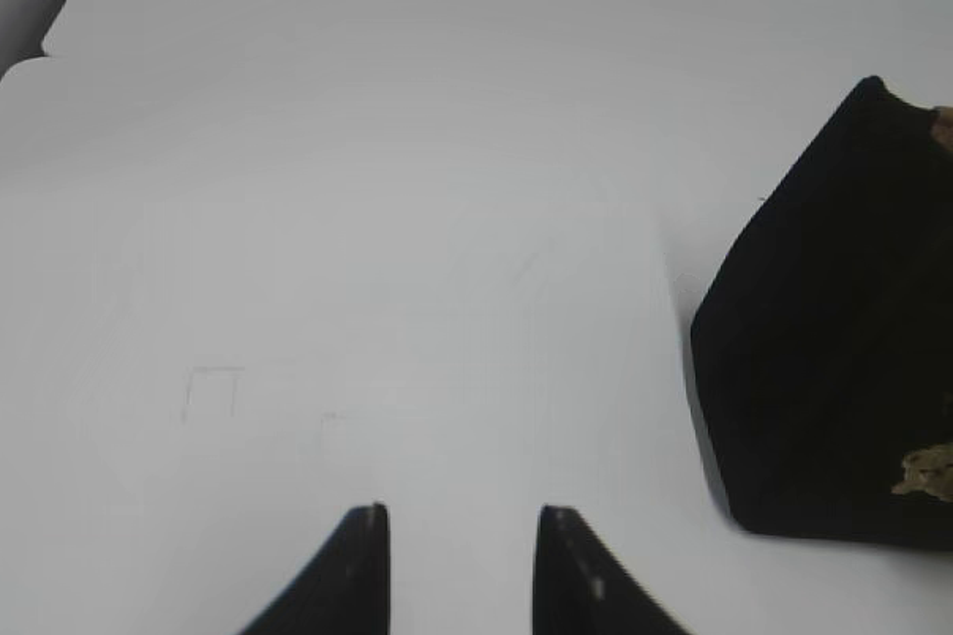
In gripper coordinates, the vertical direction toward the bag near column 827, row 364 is down.
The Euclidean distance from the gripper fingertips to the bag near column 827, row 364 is 24.7 centimeters.
